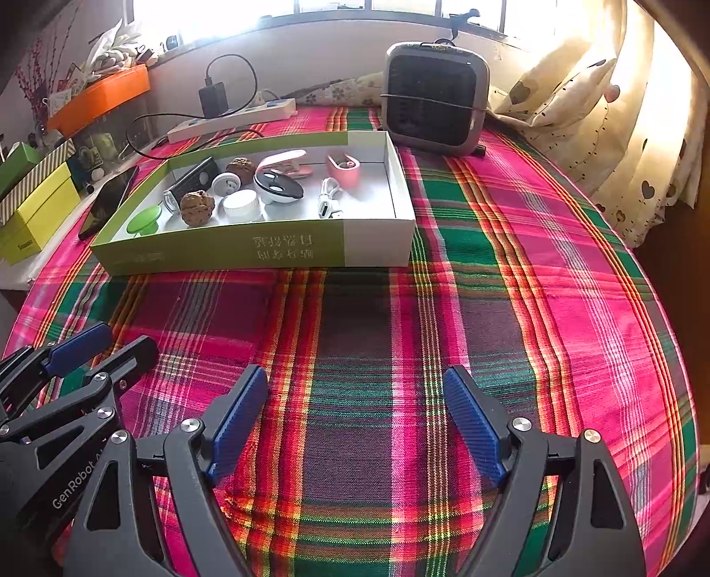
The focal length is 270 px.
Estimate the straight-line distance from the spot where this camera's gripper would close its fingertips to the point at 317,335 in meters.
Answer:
0.026

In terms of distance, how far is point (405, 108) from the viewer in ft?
0.796

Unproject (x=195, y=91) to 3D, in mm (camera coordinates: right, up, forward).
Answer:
(-358, 466, 405)

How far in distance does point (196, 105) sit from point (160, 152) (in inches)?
6.98

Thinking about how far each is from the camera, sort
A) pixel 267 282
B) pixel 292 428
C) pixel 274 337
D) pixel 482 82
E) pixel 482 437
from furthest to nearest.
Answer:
pixel 482 82 > pixel 267 282 > pixel 274 337 > pixel 292 428 > pixel 482 437

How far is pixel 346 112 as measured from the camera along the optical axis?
398 mm

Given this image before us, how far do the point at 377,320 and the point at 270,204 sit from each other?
134 mm

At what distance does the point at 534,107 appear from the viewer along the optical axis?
335 mm

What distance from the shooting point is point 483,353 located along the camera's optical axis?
126 mm

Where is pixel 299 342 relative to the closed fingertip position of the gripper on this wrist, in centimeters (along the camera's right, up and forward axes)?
(-2.8, 1.4, 0.3)

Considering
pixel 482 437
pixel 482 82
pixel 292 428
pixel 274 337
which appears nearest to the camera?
pixel 482 437

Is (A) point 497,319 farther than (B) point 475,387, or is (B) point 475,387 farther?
(A) point 497,319

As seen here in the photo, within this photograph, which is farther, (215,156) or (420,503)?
(215,156)

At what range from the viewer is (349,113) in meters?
0.391

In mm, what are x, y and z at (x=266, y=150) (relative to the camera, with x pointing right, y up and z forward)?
(-85, 144, 230)

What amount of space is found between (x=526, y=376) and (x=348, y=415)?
0.092 meters

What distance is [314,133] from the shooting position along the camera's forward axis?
22.0cm

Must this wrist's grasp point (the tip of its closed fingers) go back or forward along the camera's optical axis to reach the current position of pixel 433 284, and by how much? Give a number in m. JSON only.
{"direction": "forward", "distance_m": 0.024}

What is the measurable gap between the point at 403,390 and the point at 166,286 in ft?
0.537

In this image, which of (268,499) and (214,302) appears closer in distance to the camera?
(268,499)

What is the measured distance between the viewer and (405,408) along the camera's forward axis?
11.1 cm

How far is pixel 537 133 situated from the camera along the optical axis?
1.521ft

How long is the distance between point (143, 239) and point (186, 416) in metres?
0.114

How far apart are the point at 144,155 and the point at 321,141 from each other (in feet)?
1.441

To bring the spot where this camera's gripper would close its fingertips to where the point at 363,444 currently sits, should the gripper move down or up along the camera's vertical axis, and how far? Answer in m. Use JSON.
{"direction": "down", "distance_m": 0.025}

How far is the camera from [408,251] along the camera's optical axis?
15.1 centimetres

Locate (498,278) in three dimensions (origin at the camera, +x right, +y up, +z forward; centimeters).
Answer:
(9.3, 1.3, 15.7)
